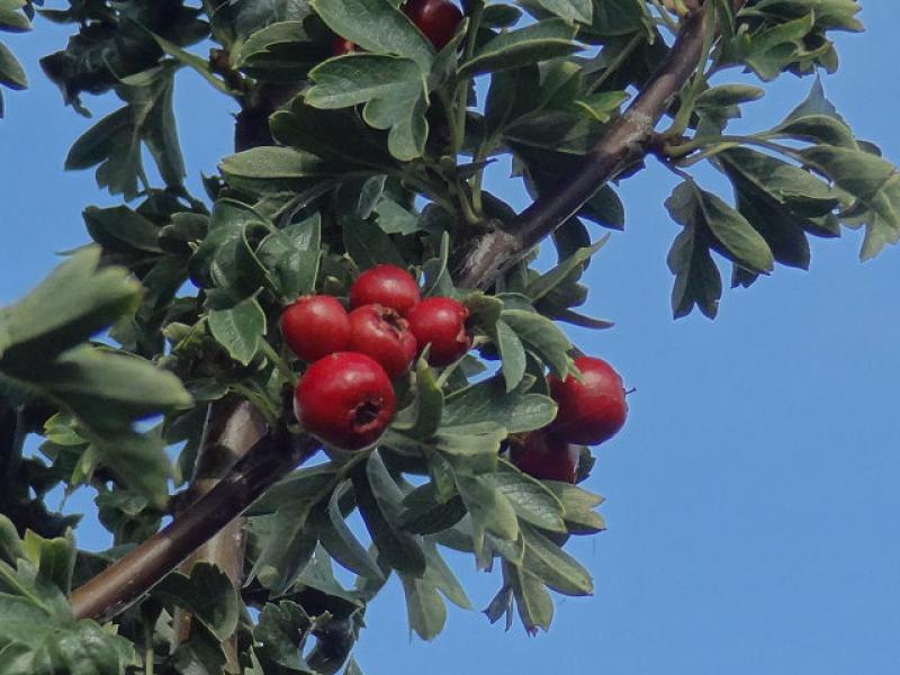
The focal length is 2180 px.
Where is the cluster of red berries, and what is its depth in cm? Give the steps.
Pixel: (367, 352)
Endpoints: (297, 417), (450, 298)
Size in the image = sqrt((450 - 297)^2 + (417 - 298)^2) = 194 px
Actual size ≈ 2.3 cm
Distance from the camera = focal length * actual size / size in the image = 2180 * 2.3 / 194 = 25.8 cm
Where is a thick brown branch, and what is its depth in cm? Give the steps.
Pixel: (591, 167)
Endpoints: (471, 286), (741, 0)
Size in the image = sqrt((741 - 471)^2 + (286 - 0)^2) = 393 px
Actual size ≈ 5.2 cm
Distance from the camera = focal length * actual size / size in the image = 2180 * 5.2 / 393 = 28.8 cm
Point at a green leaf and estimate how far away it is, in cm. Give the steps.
Pixel: (108, 386)
Endpoints: (16, 375), (189, 397)
Size in the image = sqrt((189 - 16)^2 + (397 - 375)^2) = 174 px
Actual size ≈ 1.7 cm
Distance from the camera = focal length * actual size / size in the image = 2180 * 1.7 / 174 = 21.3 cm
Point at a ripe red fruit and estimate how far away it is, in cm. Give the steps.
Pixel: (344, 399)
Endpoints: (296, 388), (393, 412)
Size in the image = sqrt((393 - 296)^2 + (412 - 388)^2) = 100 px
Actual size ≈ 1.1 cm
Distance from the camera = focal length * actual size / size in the image = 2180 * 1.1 / 100 = 24.0 cm
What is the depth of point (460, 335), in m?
0.258
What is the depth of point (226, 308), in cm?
25.9
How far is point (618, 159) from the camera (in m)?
0.287
